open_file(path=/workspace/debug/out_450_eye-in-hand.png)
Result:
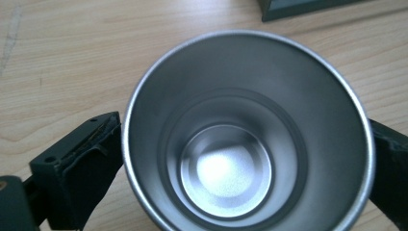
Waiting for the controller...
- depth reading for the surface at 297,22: 19 centimeters.
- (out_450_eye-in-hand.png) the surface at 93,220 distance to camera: 13 centimeters.
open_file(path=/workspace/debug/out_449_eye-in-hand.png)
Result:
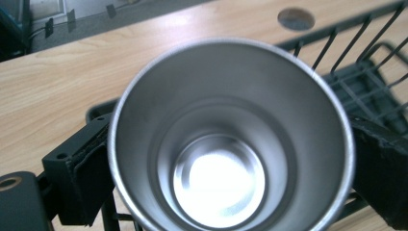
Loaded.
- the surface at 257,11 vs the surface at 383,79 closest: The surface at 383,79.
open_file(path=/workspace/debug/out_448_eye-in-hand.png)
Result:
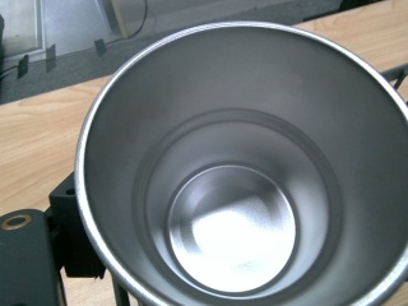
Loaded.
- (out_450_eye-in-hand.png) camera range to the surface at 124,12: 21 centimeters.
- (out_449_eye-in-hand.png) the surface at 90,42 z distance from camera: 28 centimeters.
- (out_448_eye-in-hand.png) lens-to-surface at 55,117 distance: 29 centimeters.
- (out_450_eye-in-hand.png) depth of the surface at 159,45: 19 centimeters.
